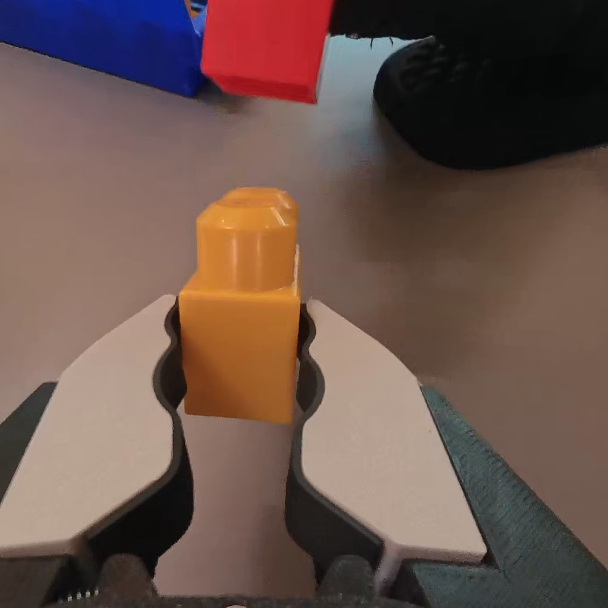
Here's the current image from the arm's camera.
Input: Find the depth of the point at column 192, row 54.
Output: Around 29.5 centimeters.
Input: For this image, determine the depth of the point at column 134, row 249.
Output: 25.2 centimeters.
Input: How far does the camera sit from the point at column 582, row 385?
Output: I'd say 22.5 centimeters.
